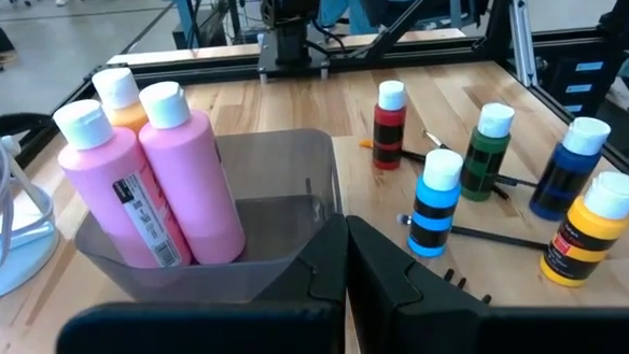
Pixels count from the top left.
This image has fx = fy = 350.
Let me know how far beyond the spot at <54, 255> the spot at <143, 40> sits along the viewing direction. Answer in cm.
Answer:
302.8
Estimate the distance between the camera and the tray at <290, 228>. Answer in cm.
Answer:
34.7
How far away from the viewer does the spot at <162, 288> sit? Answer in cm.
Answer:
26.9
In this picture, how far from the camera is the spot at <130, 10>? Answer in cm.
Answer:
424.9
